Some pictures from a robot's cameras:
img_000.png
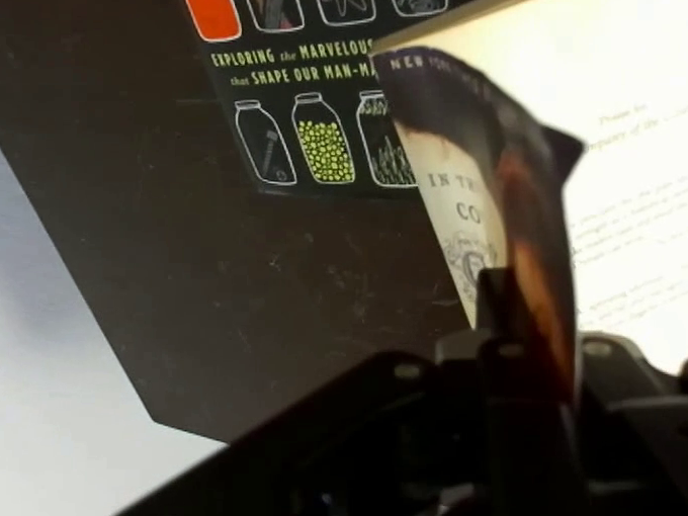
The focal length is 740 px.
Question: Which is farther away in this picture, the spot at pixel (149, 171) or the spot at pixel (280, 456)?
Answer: spot at pixel (149, 171)

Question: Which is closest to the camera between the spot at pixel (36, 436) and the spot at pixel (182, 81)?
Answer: spot at pixel (182, 81)

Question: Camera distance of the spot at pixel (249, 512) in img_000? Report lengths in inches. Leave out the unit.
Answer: 4

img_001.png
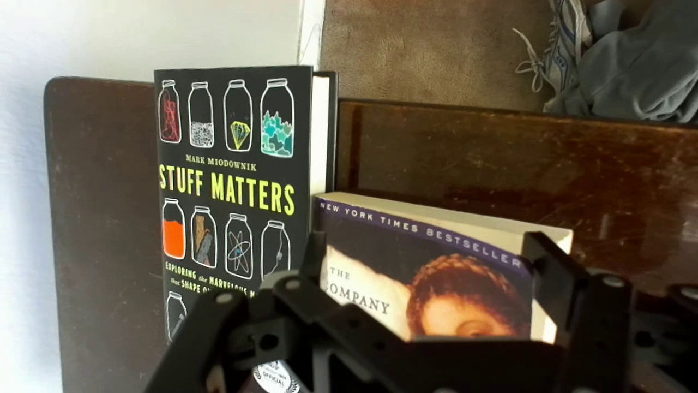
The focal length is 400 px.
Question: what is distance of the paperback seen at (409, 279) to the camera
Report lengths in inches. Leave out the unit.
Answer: 8

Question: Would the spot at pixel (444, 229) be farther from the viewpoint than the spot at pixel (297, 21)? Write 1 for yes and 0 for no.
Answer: 0

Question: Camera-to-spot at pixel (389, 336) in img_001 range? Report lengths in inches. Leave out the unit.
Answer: 3

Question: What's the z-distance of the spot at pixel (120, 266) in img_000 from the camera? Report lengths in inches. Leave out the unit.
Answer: 22

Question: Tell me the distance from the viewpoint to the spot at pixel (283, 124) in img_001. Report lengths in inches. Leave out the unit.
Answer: 9

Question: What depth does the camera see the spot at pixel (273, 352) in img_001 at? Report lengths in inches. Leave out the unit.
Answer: 5

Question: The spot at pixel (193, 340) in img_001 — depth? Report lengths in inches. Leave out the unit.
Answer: 4

